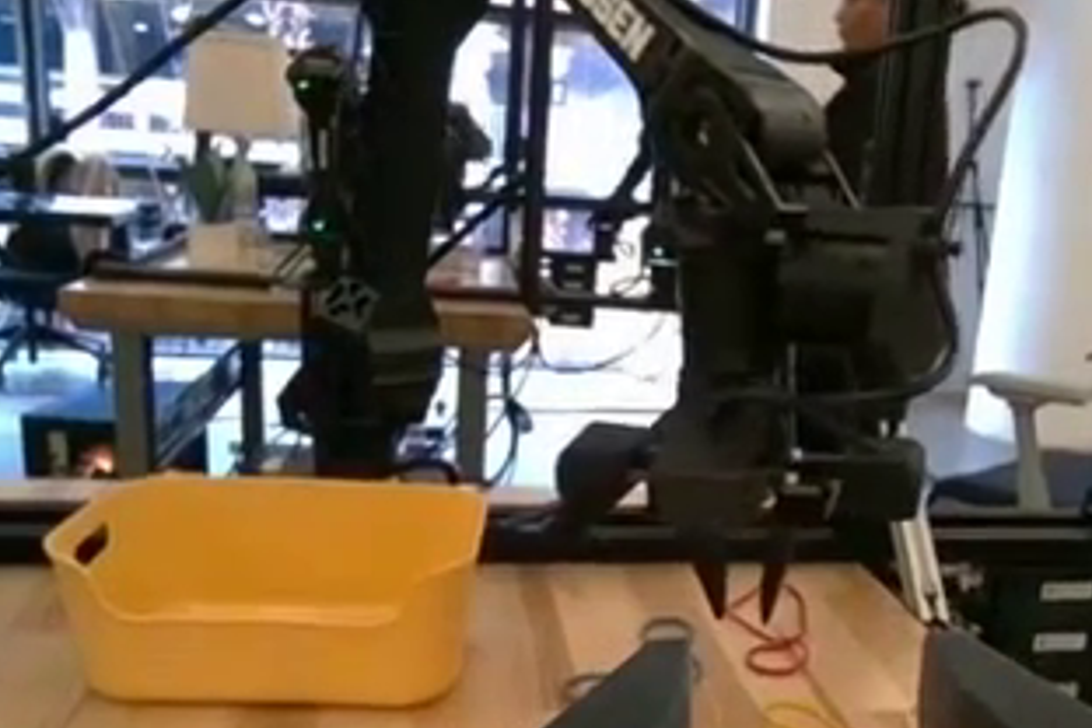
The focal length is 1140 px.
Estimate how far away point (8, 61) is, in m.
3.824
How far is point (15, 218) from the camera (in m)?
3.417
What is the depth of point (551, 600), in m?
0.730
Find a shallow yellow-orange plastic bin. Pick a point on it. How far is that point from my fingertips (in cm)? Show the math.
Where the fingertips would meet: at (820, 690), depth: about 11.0 cm
Shallow yellow-orange plastic bin: at (260, 589), depth: about 66.9 cm
Ahead = object depth - fingertip depth = 66.9 - 11.0 = 55.9 cm
Right of the fingertips: about -27.9 cm
Down from the fingertips: about 3.9 cm
Straight-line distance = sqrt(ahead^2 + right^2 + down^2) = sqrt(55.9^2 + (-27.9)^2 + 3.9^2) = 62.6 cm
